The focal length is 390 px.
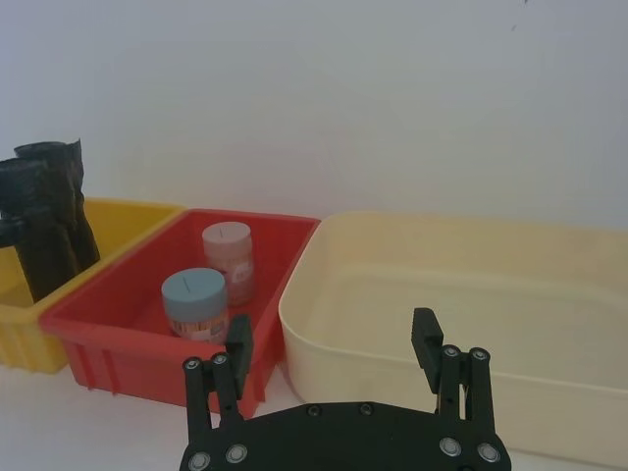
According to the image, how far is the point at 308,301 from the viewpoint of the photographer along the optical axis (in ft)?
1.29

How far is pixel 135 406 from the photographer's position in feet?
1.03

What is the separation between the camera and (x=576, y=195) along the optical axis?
1.411 ft

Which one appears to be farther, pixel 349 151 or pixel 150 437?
pixel 349 151

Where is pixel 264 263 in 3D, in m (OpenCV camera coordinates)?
(-0.066, 0.036, 0.494)

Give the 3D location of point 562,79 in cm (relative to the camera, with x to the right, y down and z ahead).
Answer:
(24.8, -15.7, 38.4)

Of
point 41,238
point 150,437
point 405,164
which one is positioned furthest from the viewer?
point 405,164

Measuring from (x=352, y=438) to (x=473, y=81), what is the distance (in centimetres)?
40.9

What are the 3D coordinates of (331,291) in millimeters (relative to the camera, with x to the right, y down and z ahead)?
(18, 65, 447)

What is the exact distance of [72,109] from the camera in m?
0.56

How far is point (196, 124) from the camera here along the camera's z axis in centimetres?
52.9

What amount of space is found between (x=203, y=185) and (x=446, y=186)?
34.1 centimetres

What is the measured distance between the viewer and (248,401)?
290 millimetres

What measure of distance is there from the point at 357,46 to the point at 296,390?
36.0 cm

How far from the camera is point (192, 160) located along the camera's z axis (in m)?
0.56

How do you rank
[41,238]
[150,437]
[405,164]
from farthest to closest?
1. [405,164]
2. [41,238]
3. [150,437]

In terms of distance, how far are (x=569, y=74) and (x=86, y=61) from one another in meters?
0.59

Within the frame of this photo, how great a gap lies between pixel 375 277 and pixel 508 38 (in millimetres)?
292

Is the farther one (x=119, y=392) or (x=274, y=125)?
(x=274, y=125)

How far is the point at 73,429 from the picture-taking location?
297mm

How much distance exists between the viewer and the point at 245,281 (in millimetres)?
420

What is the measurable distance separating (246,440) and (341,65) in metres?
0.42

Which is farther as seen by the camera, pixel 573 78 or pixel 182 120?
pixel 182 120
